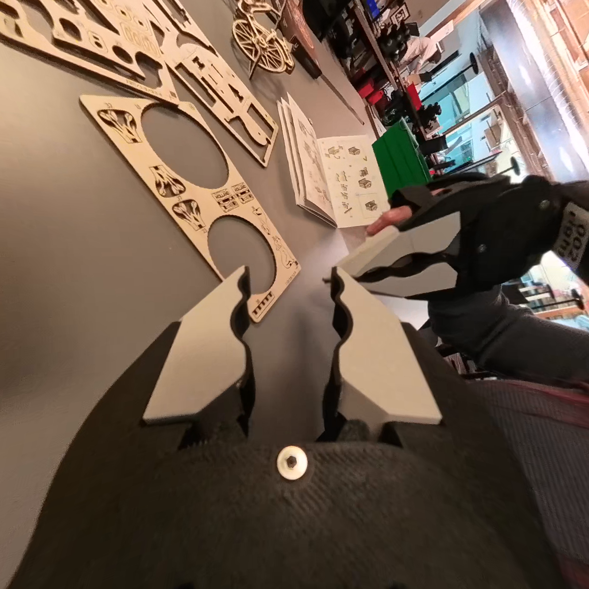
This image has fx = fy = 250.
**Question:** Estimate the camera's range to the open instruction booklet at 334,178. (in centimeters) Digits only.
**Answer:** 37.8

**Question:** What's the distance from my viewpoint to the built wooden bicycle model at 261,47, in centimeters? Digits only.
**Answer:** 29.0

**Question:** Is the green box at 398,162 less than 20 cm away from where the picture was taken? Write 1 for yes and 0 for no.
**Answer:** 0

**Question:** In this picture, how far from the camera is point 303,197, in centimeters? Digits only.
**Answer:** 28.9

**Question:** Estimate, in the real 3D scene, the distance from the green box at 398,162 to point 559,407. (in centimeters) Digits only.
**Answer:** 56.1

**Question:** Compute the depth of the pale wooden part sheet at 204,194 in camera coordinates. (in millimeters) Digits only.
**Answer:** 184

